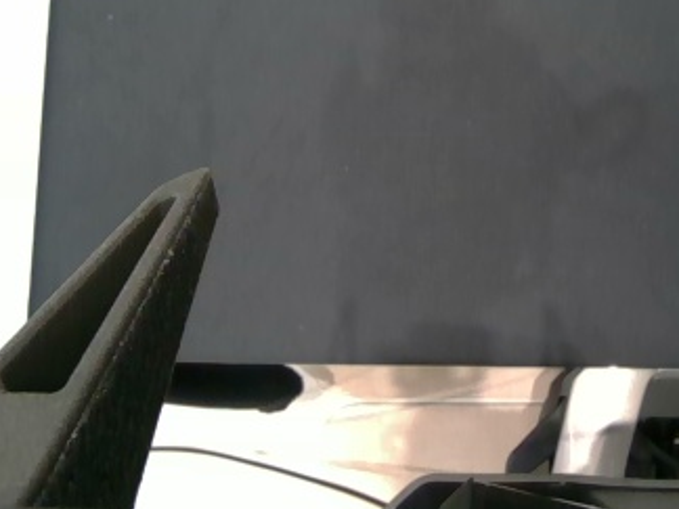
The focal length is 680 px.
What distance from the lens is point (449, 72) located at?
14.17 inches

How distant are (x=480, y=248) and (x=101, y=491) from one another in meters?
0.29

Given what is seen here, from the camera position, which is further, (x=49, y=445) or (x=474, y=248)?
(x=474, y=248)

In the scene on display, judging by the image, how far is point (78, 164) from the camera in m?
0.39

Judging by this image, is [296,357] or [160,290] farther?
[296,357]

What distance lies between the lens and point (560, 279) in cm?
34.6

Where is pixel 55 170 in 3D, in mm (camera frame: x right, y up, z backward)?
(-155, 47, -394)

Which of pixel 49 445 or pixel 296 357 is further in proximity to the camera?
pixel 296 357

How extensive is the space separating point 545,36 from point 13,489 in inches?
13.60

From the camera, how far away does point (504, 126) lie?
35.4 cm

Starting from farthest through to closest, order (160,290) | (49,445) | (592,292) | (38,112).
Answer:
(38,112) → (592,292) → (160,290) → (49,445)

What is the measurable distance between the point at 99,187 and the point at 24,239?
0.07 meters

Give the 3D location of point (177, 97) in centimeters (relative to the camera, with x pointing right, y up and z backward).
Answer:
(-8.8, 8.7, -38.4)

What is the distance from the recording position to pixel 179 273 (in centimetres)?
10.8

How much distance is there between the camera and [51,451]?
2.90 inches

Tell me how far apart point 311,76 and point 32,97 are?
0.17 m

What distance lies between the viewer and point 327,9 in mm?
372

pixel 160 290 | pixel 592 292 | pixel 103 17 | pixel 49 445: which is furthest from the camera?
pixel 103 17

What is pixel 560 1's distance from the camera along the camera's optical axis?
351 mm

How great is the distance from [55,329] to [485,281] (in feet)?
0.94

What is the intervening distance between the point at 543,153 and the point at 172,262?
0.933ft

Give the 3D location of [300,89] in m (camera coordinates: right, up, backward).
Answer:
(-0.020, 0.091, -0.373)

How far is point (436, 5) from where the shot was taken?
1.189 feet
